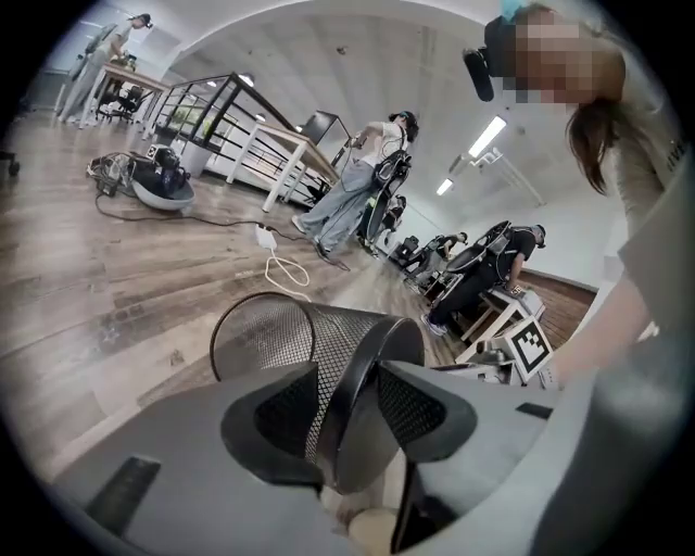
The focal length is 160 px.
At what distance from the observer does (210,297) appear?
0.389 metres

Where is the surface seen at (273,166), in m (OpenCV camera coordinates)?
(-1.150, -1.690, 2.082)

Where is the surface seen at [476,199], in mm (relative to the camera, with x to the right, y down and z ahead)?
(3879, -2394, 3973)

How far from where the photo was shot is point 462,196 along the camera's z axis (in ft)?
14.482

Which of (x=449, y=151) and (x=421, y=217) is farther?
(x=421, y=217)

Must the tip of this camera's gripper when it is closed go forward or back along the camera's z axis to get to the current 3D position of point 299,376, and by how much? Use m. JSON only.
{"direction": "back", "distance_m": 0.026}

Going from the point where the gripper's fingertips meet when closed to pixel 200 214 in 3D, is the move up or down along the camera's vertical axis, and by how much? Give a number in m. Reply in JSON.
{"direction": "up", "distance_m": 0.389}

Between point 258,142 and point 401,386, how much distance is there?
102.78 inches

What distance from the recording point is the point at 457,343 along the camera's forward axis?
180.9cm

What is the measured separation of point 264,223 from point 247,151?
1143 millimetres

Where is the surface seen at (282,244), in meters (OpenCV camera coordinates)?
(-0.437, -0.218, 1.031)

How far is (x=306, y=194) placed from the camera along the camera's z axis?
317.7 centimetres

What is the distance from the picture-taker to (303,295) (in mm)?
713

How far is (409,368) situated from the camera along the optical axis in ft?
0.302

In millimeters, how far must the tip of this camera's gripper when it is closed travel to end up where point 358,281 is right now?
1291

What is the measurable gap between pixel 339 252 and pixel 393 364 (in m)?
1.807

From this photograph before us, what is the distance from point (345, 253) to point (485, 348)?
1.881 meters

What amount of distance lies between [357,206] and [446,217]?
546.6 cm

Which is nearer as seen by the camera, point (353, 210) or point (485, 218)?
point (353, 210)

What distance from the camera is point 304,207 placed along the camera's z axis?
3.187 metres

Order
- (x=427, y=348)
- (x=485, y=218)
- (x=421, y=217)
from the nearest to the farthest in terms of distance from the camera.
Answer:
(x=427, y=348) < (x=485, y=218) < (x=421, y=217)

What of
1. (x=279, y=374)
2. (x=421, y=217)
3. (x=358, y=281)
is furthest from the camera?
(x=421, y=217)

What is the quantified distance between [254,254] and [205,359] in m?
0.563

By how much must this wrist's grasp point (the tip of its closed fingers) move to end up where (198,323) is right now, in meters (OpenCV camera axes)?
(-0.375, 0.058, 0.199)

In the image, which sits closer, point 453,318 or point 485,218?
point 453,318

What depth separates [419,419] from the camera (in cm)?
6.3

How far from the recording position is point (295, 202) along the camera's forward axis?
2.965 meters
